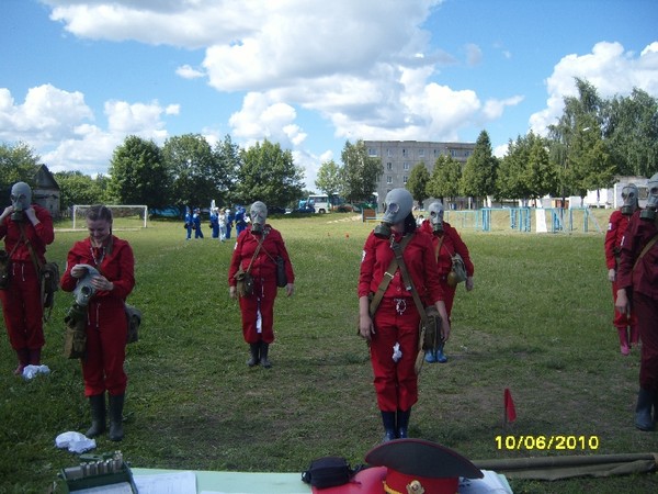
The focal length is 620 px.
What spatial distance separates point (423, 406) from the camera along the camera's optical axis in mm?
7230

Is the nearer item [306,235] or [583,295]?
[583,295]

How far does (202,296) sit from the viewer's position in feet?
51.1

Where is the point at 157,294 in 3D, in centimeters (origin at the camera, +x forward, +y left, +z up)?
(1556, 430, -120)

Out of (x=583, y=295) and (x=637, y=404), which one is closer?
(x=637, y=404)

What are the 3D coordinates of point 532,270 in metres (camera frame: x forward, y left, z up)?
(20.33, -6.66, -0.77)

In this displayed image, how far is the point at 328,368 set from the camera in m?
9.12

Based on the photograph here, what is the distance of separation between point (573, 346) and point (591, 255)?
50.2 ft

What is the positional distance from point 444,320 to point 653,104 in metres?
74.4

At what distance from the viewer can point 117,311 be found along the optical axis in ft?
19.8

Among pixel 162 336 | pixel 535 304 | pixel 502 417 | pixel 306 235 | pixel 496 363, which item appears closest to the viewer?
pixel 502 417

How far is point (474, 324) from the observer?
1233 cm

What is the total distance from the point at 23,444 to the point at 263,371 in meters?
3.67

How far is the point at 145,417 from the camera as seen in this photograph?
22.5ft

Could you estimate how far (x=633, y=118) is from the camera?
6988 cm

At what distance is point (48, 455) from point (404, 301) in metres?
3.47

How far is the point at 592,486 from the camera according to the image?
4.87m

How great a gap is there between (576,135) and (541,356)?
5387cm

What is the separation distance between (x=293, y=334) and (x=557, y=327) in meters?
4.94

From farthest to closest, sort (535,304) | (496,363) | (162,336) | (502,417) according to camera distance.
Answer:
(535,304) > (162,336) > (496,363) > (502,417)

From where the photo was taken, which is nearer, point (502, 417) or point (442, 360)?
point (502, 417)

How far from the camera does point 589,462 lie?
5137mm

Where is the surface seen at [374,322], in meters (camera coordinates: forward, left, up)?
(5.64, -0.41, -0.68)
